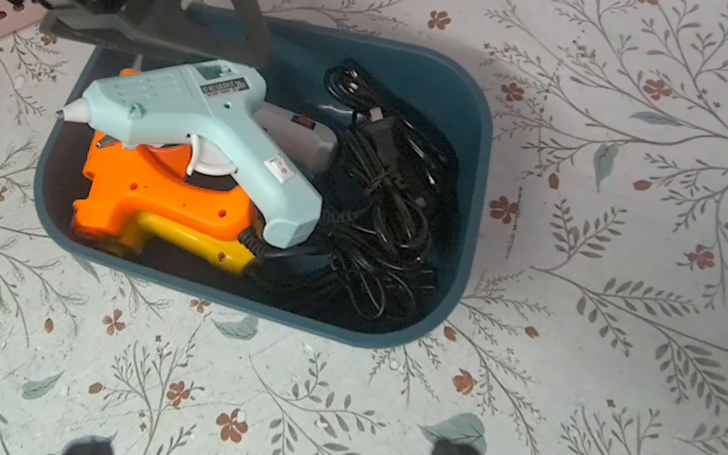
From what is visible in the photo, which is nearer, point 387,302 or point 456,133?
point 387,302

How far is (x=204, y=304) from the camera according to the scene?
1.148ft

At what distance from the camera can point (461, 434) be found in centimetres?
33.3

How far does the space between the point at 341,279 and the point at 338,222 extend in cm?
3.0

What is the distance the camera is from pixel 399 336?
0.30m

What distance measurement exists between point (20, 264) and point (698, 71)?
0.47m

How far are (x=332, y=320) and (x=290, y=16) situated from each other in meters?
0.22

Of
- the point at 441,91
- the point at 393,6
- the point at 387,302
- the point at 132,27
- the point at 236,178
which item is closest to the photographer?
the point at 132,27

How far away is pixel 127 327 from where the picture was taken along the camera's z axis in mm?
343

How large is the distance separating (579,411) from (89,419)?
0.27 m

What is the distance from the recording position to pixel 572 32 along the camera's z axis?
42.4cm

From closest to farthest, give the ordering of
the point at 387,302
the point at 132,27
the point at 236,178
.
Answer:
the point at 132,27 → the point at 236,178 → the point at 387,302

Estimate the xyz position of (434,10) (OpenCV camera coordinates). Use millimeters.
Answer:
(50, -153, 428)

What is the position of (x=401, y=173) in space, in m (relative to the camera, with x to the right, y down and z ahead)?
(0.019, -0.031, 0.342)

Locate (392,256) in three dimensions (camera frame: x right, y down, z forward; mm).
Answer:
(13, 13, 332)

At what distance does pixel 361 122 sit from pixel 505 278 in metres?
0.12

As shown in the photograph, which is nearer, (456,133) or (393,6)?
(456,133)

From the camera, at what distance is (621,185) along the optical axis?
1.264 ft

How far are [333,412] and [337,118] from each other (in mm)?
178

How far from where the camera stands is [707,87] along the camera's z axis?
410 mm

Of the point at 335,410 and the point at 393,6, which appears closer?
the point at 335,410

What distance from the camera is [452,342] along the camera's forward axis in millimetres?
349

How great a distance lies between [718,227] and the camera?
0.38m
